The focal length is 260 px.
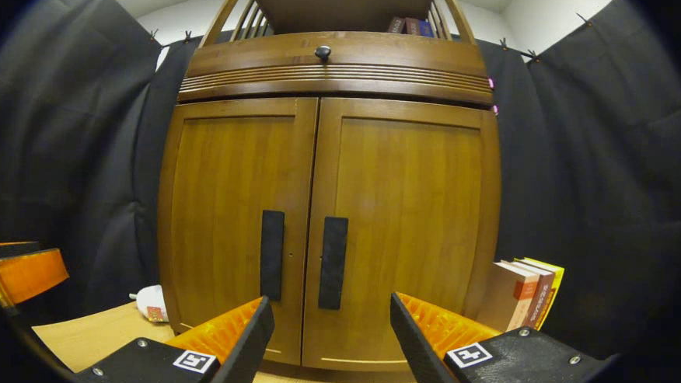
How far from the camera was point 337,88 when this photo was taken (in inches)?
13.56

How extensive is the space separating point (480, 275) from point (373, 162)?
0.257 m

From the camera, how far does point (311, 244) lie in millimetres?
342

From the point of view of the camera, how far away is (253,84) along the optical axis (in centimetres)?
35.5

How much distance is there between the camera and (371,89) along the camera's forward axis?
34.0cm

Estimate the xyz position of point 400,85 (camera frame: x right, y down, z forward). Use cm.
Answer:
(9.3, -18.0, 33.8)

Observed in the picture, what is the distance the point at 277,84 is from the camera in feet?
1.153

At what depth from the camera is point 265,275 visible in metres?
0.337

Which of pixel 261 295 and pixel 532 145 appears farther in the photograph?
pixel 532 145

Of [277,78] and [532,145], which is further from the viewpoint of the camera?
[532,145]

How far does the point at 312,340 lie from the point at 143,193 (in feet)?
3.424

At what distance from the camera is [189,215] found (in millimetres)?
358

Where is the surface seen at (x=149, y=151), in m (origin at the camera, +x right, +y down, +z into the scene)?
(-0.868, -0.196, 0.877)

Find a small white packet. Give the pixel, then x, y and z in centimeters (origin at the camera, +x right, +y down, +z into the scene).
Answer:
(152, 302), at (-46.5, 32.9, 43.4)

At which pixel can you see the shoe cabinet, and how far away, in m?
(325, 206), 0.343 m

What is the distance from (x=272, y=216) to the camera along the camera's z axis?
34.0cm

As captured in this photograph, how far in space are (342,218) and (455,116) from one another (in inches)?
9.32

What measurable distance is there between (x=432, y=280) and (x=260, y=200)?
288 mm
